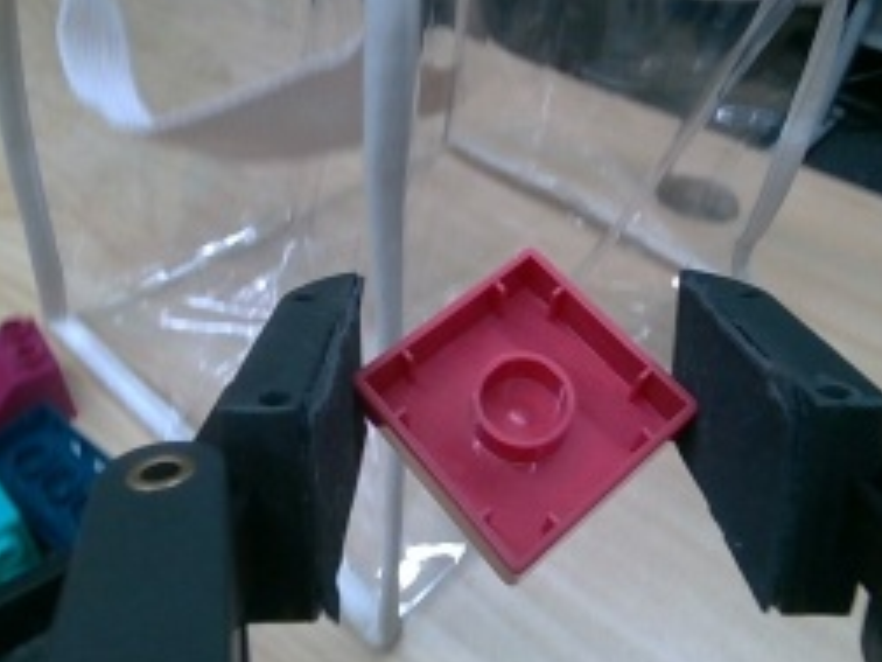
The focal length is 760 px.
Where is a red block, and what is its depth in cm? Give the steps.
Pixel: (523, 404)
Endpoints: (440, 315), (605, 496)
Apparent size = sqrt((605 - 440)^2 + (496 - 315)^2) = 245 px
Actual size ≈ 2.8 cm
Distance from the camera = focal length * actual size / apparent size = 760 * 2.8 / 245 = 8.7 cm
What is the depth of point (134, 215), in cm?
38.4
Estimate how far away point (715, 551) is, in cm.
26.5
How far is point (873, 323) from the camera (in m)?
0.367
